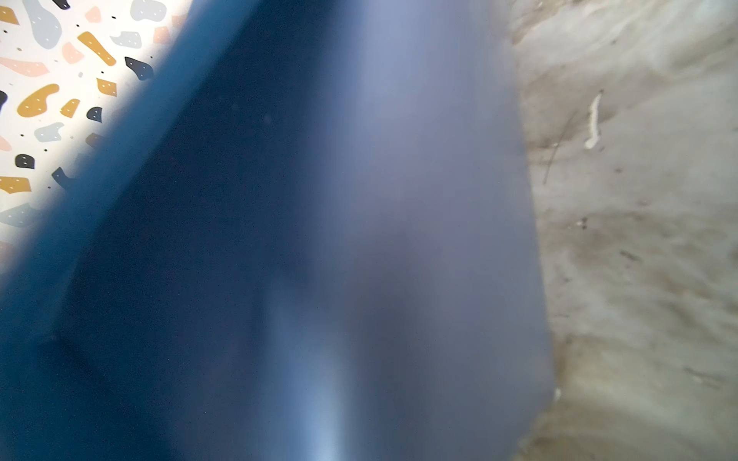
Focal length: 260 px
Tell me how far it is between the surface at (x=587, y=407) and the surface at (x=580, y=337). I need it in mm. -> 15 millimetres
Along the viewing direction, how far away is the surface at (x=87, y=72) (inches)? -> 17.6 inches
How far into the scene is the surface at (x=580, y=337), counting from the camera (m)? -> 0.069 metres
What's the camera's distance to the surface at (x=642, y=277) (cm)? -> 6.6 centimetres
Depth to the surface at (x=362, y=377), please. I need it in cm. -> 8.1 centimetres
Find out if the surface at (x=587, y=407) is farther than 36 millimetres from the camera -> yes
